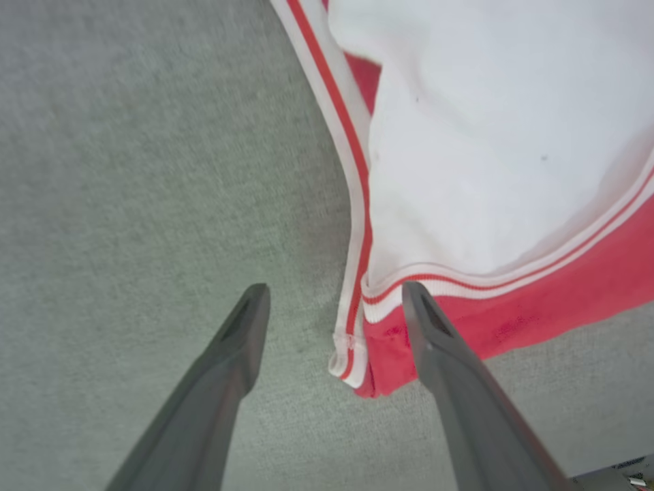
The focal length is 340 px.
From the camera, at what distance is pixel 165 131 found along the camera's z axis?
13.6 centimetres

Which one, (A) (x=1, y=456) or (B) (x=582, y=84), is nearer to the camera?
(B) (x=582, y=84)

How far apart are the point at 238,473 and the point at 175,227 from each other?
0.464 ft

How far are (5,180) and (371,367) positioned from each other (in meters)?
0.18

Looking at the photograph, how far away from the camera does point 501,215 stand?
0.14 meters

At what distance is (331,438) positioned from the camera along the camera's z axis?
0.18 metres

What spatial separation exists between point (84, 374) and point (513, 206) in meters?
0.21

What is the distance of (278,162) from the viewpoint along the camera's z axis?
0.14m

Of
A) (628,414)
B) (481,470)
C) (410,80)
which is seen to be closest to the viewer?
(481,470)

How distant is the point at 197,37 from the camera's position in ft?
0.40

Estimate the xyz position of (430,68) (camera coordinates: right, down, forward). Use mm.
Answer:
(38, -64, 117)

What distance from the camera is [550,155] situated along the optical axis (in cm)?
13.1

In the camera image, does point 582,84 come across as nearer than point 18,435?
Yes

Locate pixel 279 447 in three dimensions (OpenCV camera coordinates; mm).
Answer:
(-25, 108, 180)

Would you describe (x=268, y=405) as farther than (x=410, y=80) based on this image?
Yes

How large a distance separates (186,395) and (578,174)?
0.16m

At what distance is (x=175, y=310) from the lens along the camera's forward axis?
155 mm

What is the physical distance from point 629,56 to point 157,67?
184 millimetres

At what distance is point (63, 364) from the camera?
0.17 meters

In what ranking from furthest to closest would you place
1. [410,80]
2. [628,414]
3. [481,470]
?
1. [628,414]
2. [410,80]
3. [481,470]

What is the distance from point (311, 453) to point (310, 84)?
0.18 metres

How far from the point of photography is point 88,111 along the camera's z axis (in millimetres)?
133

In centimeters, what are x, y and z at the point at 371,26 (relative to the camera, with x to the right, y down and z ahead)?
(1.5, -7.6, 11.2)
